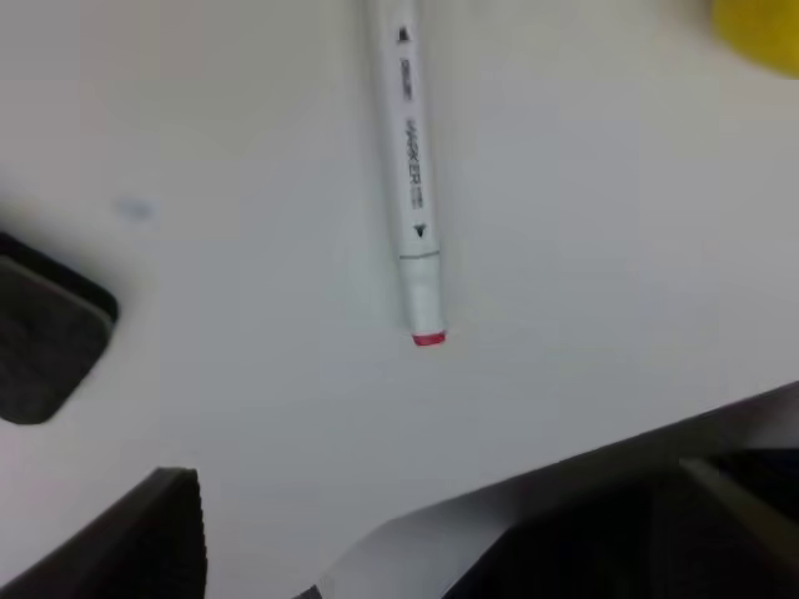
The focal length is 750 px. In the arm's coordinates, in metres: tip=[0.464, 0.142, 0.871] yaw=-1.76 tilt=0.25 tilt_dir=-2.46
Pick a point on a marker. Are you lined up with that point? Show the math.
Marker: pixel (412, 187)
Where the gripper would land: (321, 145)
Error right in the picture ≈ 0.031 m
Error up in the picture ≈ -0.017 m
Picture right, in the arm's axes = (cos(yaw), sin(yaw)) = (cos(-1.76), sin(-1.76)) = (-0.188, -0.982)
Picture up, in the arm's axes = (-sin(yaw), cos(yaw)) = (0.982, -0.188)
Move = error right × picture right + error up × picture up = 0.031 × (-0.188, -0.982) + (-0.017) × (0.982, -0.188) = (-0.023, -0.027) m
New position = tip + move = (0.464, 0.142) + (-0.023, -0.027) = (0.441, 0.115) m
Distance to move = √((-0.023)² + (-0.027)²) = 0.035 m
Lined up (within 0.02 m)? 0.035 ≥ 0.02, so no
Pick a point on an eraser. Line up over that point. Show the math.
Eraser: pixel (44, 343)
Where the gripper would land: (321, 145)
Error right in the picture ≈ -0.097 m
Error up in the picture ≈ -0.053 m
Picture right, in the arm's axes = (cos(yaw), sin(yaw)) = (cos(-1.76), sin(-1.76)) = (-0.188, -0.982)
Picture up, in the arm's axes = (-sin(yaw), cos(yaw)) = (0.982, -0.188)
Move = error right × picture right + error up × picture up = -0.097 × (-0.188, -0.982) + (-0.053) × (0.982, -0.188) = (-0.034, 0.105) m
New position = tip + move = (0.464, 0.142) + (-0.034, 0.105) = (0.430, 0.247) m
Distance to move = √((-0.034)² + 0.105²) = 0.110 m
Lined up before the move (within 0.02 m)? 0.110 ≥ 0.02, so no
